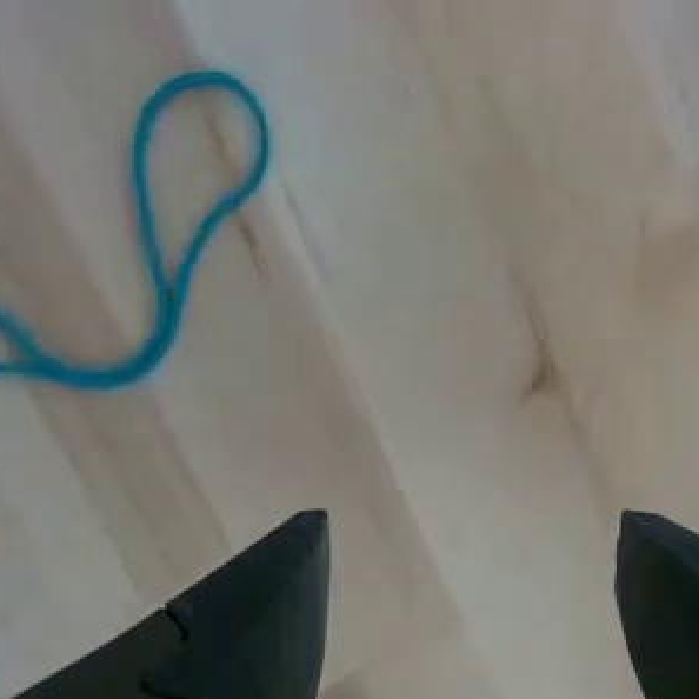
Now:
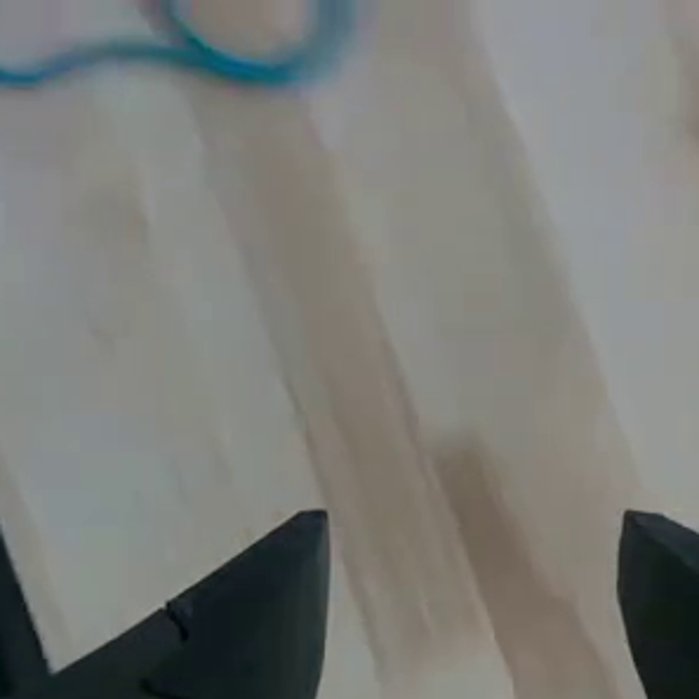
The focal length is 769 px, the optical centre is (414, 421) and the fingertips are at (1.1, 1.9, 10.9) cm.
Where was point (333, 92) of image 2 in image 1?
[179, 381]
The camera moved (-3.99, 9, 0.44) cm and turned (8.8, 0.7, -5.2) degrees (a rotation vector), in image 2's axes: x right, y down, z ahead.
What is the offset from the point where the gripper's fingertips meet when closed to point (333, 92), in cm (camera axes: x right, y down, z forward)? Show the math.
In image 1: (179, 381)
Lens distortion: small
Corrected for the turn = (179, 381) rotated by (-8.8, -0.7, 5.2) degrees = (168, 478)
Shift in y = 478 - 92 = 386 px
Pixels from centre = 478 - 421 = 57 px
Depth = (focal length × move down - pixels from centre × move ahead) / shift = (769 × 9 - 57 × 0.44) / 386 = (6921 - 25.08) / 386 = 6895.92 / 386 = 17.9 cm
Right of the camera = (x - centre x) × depth / focal length = (333 - 414) × 17.9 / 769 = -1.9 cm
Down from the camera = (y - centre y) × depth / focal length = (92 - 421) × 17.9 / 769 = -7.7 cm
From the fingertips = (right, down, depth) - fingertips = (-1.9, -7.7, 17.9) - (1.1, 1.9, 10.9) = (-3.0, -9.6, 7.0) cm
Between the fingers? no
